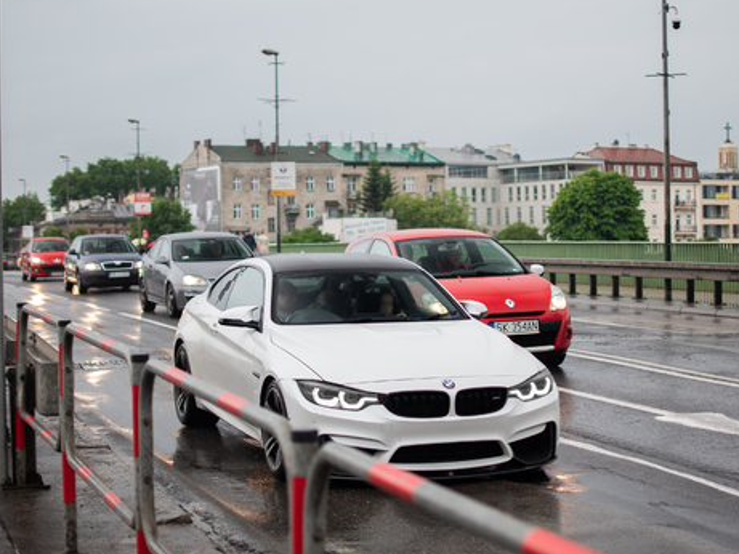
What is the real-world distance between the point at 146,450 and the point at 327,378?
2230 millimetres

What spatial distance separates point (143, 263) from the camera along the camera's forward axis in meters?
22.5

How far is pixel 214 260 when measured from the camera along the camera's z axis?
2118 cm

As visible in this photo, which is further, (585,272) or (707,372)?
(585,272)

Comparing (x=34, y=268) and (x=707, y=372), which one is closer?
(x=707, y=372)

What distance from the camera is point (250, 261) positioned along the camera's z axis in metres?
8.30

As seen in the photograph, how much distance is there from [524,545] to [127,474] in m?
2.88

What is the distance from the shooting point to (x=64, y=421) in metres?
5.29

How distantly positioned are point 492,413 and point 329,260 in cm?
237

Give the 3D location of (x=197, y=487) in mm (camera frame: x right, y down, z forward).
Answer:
(-981, 1207, 6041)

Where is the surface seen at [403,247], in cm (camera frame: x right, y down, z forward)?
(41, -36, 1290)

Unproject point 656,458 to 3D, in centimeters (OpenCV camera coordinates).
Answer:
(194, 123, 702)

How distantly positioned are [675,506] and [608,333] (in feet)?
33.9

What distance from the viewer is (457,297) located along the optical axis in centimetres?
1174

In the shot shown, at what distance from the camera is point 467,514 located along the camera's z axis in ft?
5.90

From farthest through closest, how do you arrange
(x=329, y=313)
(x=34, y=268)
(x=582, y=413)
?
(x=34, y=268), (x=582, y=413), (x=329, y=313)

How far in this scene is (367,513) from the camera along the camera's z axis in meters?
5.60

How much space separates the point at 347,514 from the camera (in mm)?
5556

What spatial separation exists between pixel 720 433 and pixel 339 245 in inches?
1499

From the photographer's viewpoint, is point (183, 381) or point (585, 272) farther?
point (585, 272)

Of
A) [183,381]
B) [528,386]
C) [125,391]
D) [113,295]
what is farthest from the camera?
[113,295]

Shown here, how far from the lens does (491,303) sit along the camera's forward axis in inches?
456

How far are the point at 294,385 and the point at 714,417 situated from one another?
13.6 ft
